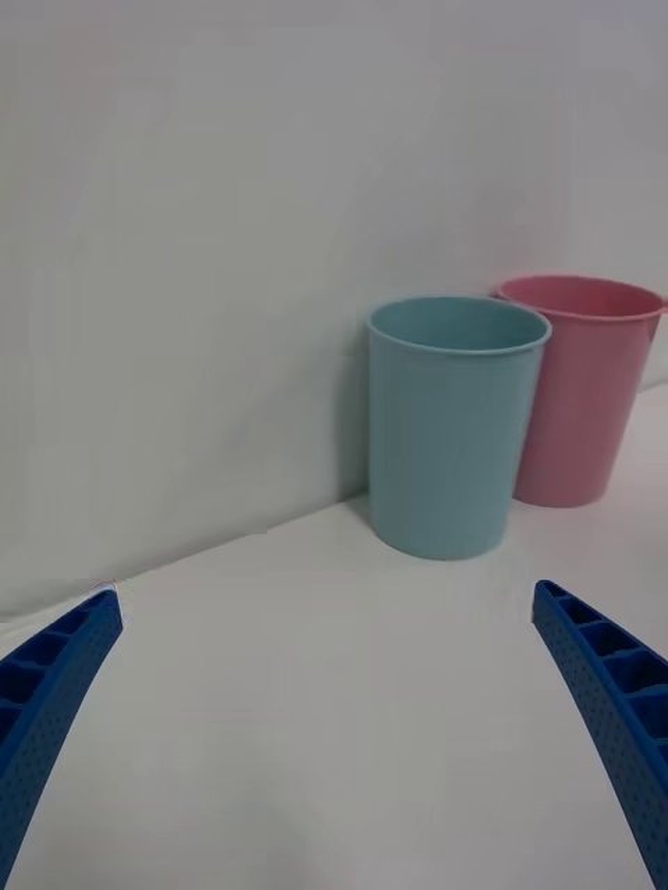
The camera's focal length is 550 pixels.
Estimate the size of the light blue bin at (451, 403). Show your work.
Actual span ≈ 26.4 cm
Edges: (459, 298), (459, 558)
Span in pixels = 558 − 298 = 260 px
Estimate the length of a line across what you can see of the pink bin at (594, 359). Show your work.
Actual span ≈ 25.8 cm
Edges: (579, 277), (598, 497)
Span in pixels = √((598 − 579)² + (497 − 277)²) = 221 px
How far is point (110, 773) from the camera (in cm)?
37.1
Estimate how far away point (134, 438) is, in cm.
48.1
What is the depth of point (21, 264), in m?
0.385
